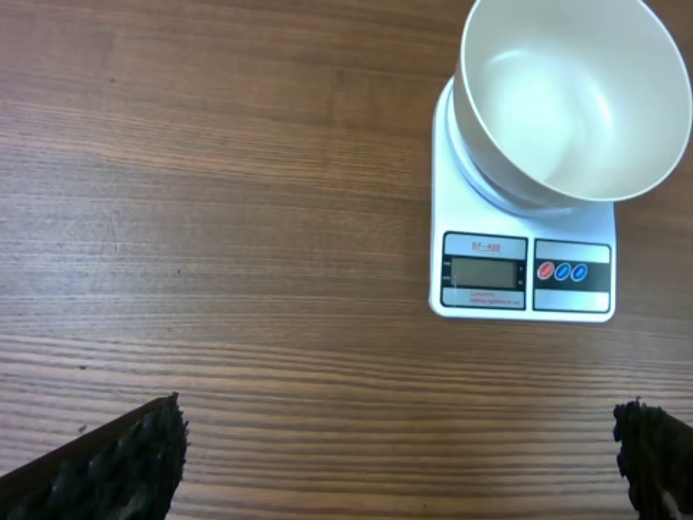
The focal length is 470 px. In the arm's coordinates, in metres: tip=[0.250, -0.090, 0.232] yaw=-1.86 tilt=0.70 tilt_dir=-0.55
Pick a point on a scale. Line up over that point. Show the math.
Scale: pixel (521, 260)
Going straight down, the gripper lands at: (336, 380)
Error right in the image ≈ 0.134 m
Error up in the image ≈ 0.089 m
Image right, in the arm's axes = (cos(yaw), sin(yaw)) = (cos(-1.86), sin(-1.86)) = (-0.285, -0.958)
Image up, in the arm's axes = (-sin(yaw), cos(yaw)) = (0.958, -0.285)
Move = error right × image right + error up × image up = 0.134 × (-0.285, -0.958) + 0.089 × (0.958, -0.285) = (0.047, -0.154) m
Goal = tip + move = (0.250, -0.090) + (0.047, -0.154) = (0.297, -0.244) m
Length of the move = √(0.047² + (-0.154)²) = 0.161 m
Already lined up (within 0.02 m)? 0.161 ≥ 0.02, so no
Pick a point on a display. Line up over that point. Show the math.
Display: pixel (474, 273)
Going straight down, the gripper lands at: (336, 380)
Error right in the image ≈ 0.096 m
Error up in the image ≈ 0.078 m
Image right, in the arm's axes = (cos(yaw), sin(yaw)) = (cos(-1.86), sin(-1.86)) = (-0.285, -0.958)
Image up, in the arm's axes = (-sin(yaw), cos(yaw)) = (0.958, -0.285)
Move = error right × image right + error up × image up = 0.096 × (-0.285, -0.958) + 0.078 × (0.958, -0.285) = (0.047, -0.114) m
Goal = tip + move = (0.250, -0.090) + (0.047, -0.114) = (0.297, -0.204) m
Length of the move = √(0.047² + (-0.114)²) = 0.123 m
Already lined up (within 0.02 m)? 0.123 ≥ 0.02, so no
